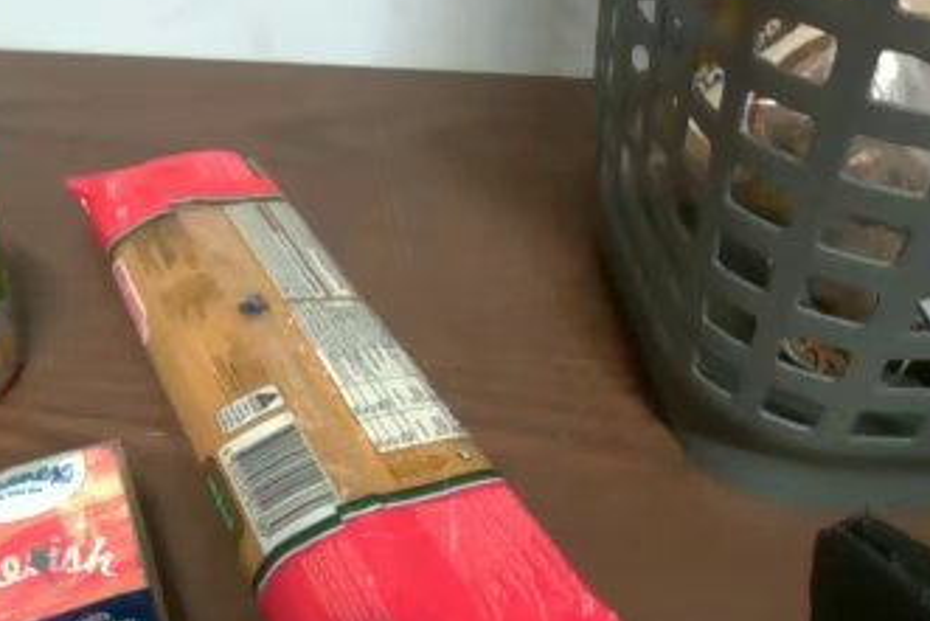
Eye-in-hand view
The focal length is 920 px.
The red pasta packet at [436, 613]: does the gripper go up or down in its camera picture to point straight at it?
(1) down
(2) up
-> (1)
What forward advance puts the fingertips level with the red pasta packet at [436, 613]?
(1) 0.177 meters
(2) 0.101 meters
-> (2)
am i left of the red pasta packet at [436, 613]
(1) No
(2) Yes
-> (2)
